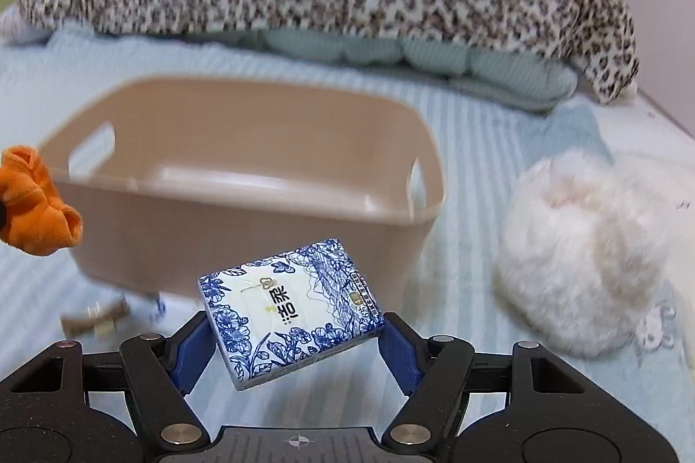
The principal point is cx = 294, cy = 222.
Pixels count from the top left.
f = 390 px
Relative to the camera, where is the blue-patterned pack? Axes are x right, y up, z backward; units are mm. (-5, -27, -128)
